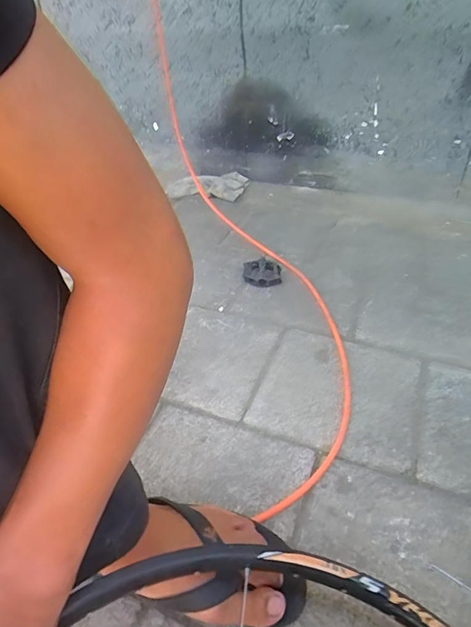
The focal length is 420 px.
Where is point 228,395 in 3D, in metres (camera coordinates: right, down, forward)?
(-0.011, 0.125, 0.646)

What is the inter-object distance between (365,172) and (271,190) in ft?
0.97

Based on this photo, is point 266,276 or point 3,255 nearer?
point 3,255

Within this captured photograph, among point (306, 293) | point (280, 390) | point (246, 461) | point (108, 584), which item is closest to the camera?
point (108, 584)

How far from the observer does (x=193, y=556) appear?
0.37 m

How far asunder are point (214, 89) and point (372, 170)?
0.48 meters

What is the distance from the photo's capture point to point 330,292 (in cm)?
85.4

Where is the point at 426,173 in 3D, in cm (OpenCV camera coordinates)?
(51.9, -38.0, 114.5)

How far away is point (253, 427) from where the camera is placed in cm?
60.1

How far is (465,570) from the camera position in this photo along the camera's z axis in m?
0.47

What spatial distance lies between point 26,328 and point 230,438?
39.4 centimetres

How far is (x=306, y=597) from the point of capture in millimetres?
435

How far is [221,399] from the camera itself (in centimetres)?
64.0

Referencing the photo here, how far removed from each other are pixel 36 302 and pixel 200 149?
1.14m

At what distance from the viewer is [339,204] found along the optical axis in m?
1.10

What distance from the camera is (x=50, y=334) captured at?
0.27 m

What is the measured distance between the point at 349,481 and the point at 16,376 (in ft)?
1.43

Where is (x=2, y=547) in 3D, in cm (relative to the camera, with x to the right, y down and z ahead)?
(-14.9, 15.0, 27.0)

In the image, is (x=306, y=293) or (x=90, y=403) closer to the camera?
(x=90, y=403)

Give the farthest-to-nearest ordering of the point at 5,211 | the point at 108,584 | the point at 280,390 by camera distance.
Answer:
the point at 280,390, the point at 108,584, the point at 5,211

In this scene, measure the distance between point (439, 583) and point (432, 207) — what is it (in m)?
1.08

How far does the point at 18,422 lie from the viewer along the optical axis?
275 mm

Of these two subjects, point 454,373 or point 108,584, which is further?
point 454,373
